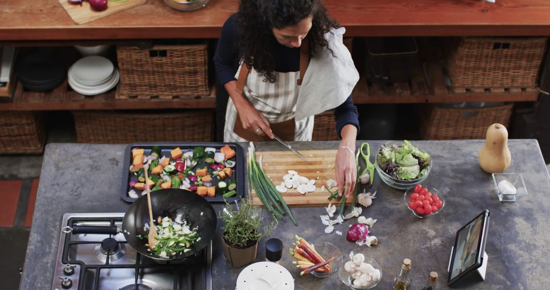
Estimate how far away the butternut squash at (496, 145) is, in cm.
272.3
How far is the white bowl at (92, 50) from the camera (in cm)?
388.7
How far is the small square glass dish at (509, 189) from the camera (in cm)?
270.3
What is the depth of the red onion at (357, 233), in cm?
249.2
